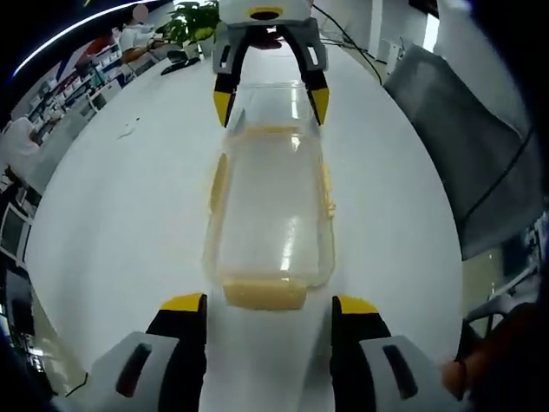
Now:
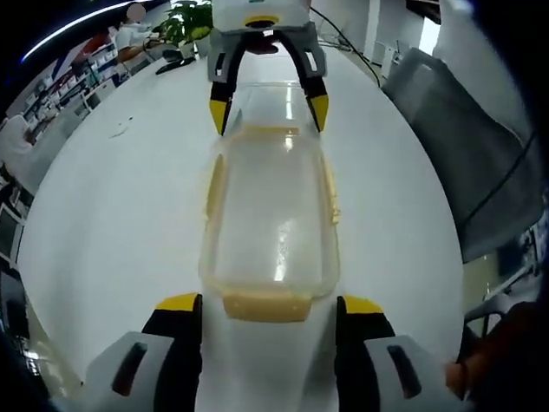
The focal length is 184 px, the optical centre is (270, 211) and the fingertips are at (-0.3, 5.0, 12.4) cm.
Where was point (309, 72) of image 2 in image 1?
[310, 65]
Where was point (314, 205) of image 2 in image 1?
[312, 201]
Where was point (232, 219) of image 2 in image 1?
[235, 215]
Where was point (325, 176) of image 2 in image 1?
[322, 172]
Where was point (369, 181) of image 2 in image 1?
[366, 178]
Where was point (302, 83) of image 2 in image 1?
[303, 77]
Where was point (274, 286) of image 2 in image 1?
[273, 275]
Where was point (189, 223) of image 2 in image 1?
[194, 218]
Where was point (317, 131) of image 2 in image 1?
[318, 125]
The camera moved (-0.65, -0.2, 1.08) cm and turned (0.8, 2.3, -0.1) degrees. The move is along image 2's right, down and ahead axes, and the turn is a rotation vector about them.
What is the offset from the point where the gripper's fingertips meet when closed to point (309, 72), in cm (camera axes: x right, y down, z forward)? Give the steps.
Same point in image 1: (310, 65)
Lens distortion: too large to triangulate
Estimated depth ≈ 14.5 cm
Right of the camera ≈ 4.0 cm
Down from the camera ≈ -14.3 cm
From the fingertips = (right, down, depth) − fingertips = (4.0, -14.3, 14.5) − (-0.3, 5.0, 12.4) = (4.3, -19.3, 2.1) cm
If I closed now, would that point be between the fingertips? no
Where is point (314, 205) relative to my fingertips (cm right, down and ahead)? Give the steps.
Same point in image 1: (312, 201)
Lens distortion: small
Without the rotation = (312, 201) rotated by (-0.8, -2.3, 0.1) degrees = (304, 204)
Disparity in x = 304 − 314 = -10 px
Pixels from centre = 304 − 270 = 34 px
Depth = (focal length × move right − pixels from centre × move ahead) / disparity = (184 × (-0.65) − 34 × 1.08) / (-10) = (-119.6 − 36.72) / (-10) = -156.32 / (-10) = 15.6 cm
Right of the camera = (x − centre x) × depth / focal length = (314 − 270) × 15.6 / 184 = 3.7 cm
Down from the camera = (y − centre y) × depth / focal length = (205 − 211) × 15.6 / 184 = -0.5 cm
From the fingertips = (right, down, depth) − fingertips = (3.7, -0.5, 15.6) − (-0.3, 5.0, 12.4) = (4.0, -5.5, 3.2) cm
If I closed now, would that point be between the fingertips? no
